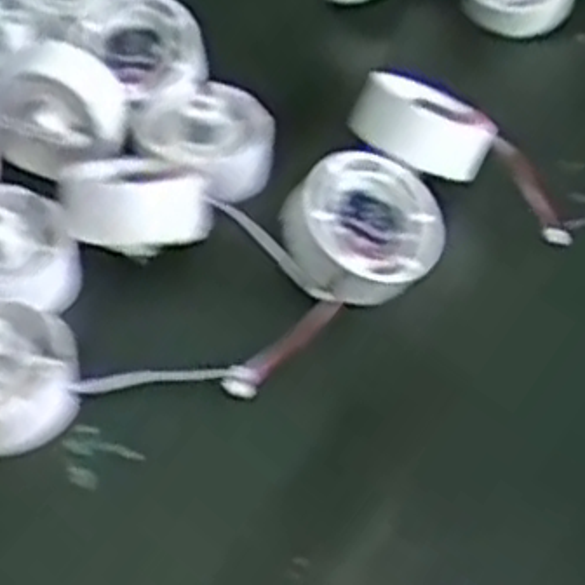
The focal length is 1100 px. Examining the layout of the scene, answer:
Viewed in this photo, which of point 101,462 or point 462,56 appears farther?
point 462,56

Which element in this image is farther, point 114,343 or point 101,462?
point 114,343

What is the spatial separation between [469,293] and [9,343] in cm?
22.4

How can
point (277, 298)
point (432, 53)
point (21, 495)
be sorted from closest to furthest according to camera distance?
point (21, 495)
point (277, 298)
point (432, 53)

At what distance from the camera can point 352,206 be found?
428mm

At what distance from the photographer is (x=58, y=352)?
392mm

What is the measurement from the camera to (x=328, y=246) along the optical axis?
0.42 m

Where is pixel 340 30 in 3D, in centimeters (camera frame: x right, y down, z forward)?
(2.6, -14.0, 60.5)

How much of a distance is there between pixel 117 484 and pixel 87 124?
157mm

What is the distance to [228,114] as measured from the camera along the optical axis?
482mm

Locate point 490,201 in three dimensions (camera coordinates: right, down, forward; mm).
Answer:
(85, -39, 477)

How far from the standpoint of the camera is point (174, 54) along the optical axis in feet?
1.64

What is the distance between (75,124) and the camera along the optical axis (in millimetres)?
454

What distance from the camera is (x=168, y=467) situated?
385 millimetres

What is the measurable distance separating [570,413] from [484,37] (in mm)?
216

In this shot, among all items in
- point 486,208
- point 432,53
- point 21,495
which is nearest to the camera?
point 21,495

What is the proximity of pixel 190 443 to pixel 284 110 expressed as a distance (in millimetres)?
345

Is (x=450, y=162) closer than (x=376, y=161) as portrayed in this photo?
No

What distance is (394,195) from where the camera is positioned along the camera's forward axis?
43.8 cm

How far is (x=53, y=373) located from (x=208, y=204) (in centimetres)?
9.6

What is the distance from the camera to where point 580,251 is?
45.7cm

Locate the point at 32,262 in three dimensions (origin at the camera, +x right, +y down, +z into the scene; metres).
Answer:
(-0.099, -0.011, 0.422)

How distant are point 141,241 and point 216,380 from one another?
0.214ft
